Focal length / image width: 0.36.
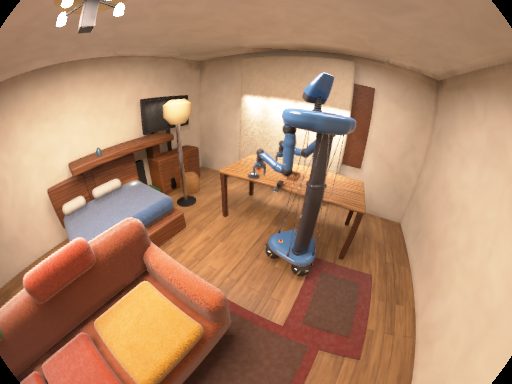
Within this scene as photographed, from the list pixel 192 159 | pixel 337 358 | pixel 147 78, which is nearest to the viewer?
pixel 337 358

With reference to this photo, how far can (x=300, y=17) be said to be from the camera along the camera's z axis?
1221mm

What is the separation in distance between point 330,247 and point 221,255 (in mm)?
1444

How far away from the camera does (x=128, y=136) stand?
2.61 meters

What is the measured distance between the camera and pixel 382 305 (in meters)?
1.41

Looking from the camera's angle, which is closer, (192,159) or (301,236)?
(301,236)

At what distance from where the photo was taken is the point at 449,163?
135.8 cm

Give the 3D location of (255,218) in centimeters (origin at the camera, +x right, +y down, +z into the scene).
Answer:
(-0.8, 41.0, 281.1)

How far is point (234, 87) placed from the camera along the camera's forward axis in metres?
3.31

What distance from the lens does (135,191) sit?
2.32 meters

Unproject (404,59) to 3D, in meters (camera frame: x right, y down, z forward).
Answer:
(2.026, -1.807, 1.427)

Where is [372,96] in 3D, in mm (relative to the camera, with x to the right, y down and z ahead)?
(1823, -1494, 2188)

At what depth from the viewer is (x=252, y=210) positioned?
2999 mm

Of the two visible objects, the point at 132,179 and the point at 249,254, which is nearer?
the point at 249,254

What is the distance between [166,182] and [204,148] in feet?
5.11

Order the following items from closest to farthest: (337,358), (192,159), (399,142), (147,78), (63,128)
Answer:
(337,358) < (63,128) < (399,142) < (147,78) < (192,159)

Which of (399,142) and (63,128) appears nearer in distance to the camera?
(63,128)

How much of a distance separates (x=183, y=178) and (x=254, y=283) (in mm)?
2012

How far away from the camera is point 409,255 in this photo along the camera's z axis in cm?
196.3

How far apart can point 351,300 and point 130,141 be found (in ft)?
12.83

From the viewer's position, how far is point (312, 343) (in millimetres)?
1158

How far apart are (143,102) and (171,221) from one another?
2164 mm

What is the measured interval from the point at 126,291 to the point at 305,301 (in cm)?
163.3
